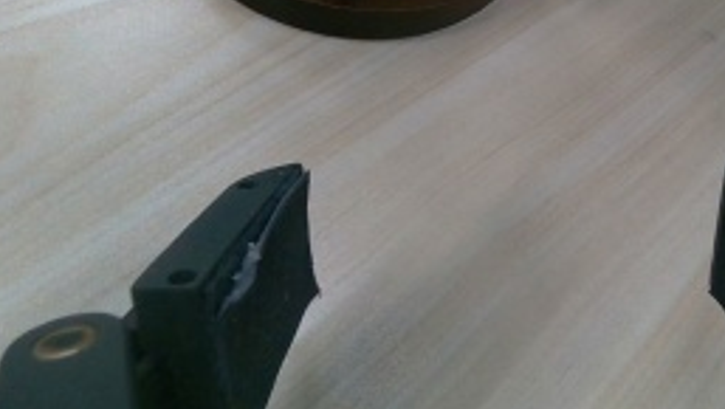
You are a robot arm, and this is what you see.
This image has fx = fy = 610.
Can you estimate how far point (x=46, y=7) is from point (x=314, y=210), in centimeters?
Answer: 8.9 centimeters
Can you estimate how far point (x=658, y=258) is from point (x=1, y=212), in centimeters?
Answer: 14.8 centimeters
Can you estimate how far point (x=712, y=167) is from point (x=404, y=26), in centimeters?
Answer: 9.6 centimeters
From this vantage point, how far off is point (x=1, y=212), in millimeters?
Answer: 137 millimeters
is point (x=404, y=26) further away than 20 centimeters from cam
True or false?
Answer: False
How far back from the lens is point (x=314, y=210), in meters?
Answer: 0.143 meters
